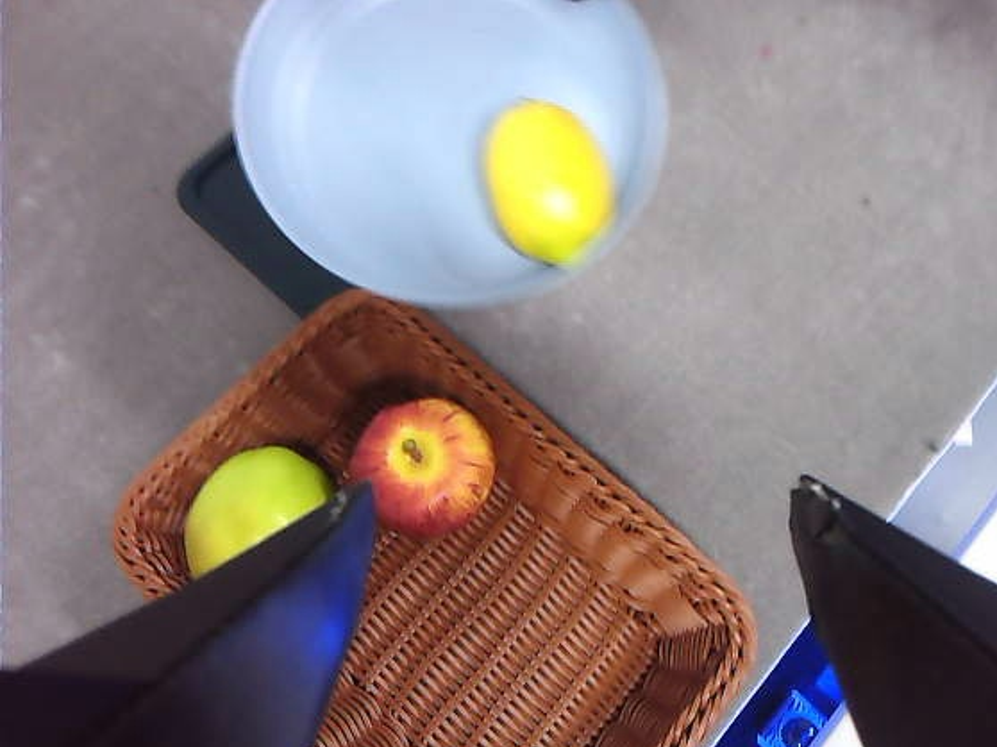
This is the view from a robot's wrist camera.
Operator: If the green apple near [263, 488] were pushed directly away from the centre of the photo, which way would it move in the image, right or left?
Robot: Left.
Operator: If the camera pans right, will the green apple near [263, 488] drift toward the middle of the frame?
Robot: No.
